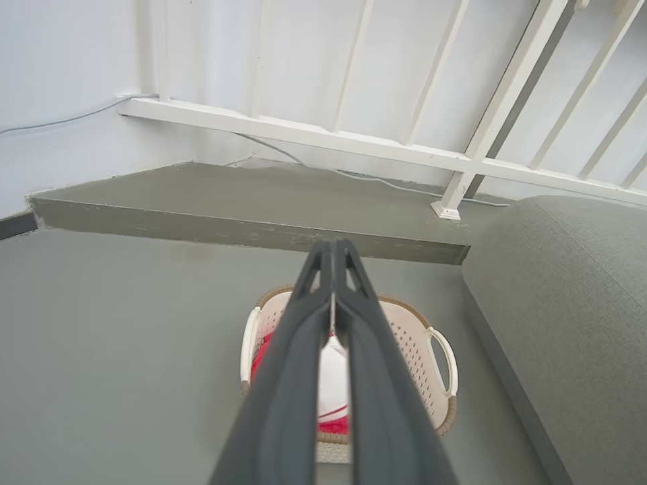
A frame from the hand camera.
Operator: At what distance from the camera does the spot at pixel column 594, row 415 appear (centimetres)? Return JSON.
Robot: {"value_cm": 39.3}
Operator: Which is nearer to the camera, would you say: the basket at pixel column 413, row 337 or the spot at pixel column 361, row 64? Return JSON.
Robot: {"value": "basket at pixel column 413, row 337"}
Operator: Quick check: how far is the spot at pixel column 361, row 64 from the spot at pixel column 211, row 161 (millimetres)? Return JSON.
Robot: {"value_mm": 473}
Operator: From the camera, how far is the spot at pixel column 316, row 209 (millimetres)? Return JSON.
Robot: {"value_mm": 808}
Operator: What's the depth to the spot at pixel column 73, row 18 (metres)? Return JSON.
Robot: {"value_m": 0.496}
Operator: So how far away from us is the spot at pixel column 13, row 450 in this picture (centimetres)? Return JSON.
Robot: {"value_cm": 37.4}
